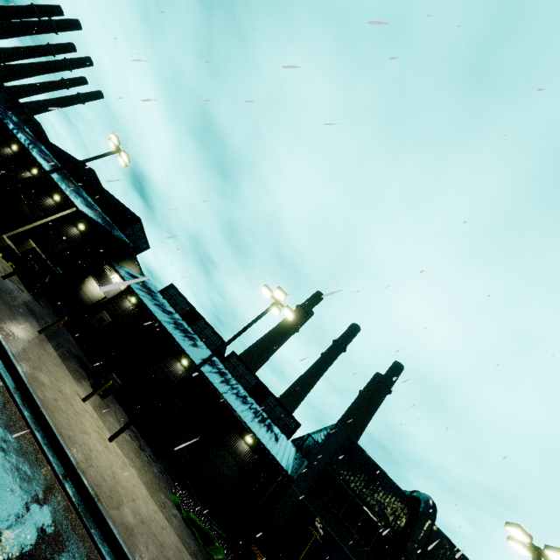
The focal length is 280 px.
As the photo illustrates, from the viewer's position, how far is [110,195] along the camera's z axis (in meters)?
31.0

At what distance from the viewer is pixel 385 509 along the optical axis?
18.1 m

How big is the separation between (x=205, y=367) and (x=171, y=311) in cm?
896

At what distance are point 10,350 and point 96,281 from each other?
838 inches

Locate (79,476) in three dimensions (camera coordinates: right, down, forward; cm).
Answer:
(-502, 491, 700)

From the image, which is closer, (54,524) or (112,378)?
(54,524)

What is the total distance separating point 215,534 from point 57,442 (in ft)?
47.9

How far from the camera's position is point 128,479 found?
10.1 metres

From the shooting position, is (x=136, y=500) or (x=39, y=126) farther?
(x=39, y=126)

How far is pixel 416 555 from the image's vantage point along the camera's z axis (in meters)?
16.2

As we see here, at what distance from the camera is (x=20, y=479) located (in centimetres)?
548

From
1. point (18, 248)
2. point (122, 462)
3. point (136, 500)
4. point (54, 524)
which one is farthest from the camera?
point (18, 248)

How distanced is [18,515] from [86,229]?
2839 centimetres

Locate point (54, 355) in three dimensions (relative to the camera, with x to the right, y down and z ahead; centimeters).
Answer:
(-1025, 344, 1273)

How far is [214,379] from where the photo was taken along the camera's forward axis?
23.0m

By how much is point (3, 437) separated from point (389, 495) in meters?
21.3

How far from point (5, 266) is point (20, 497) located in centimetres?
1837

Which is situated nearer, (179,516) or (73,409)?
(73,409)

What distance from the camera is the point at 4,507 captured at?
4.66 m

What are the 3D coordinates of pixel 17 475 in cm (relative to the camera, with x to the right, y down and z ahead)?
(-512, 381, 546)

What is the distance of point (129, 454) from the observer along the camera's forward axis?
13.3 metres

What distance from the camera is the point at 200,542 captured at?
13305 mm

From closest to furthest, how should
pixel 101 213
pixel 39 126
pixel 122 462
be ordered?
1. pixel 122 462
2. pixel 101 213
3. pixel 39 126
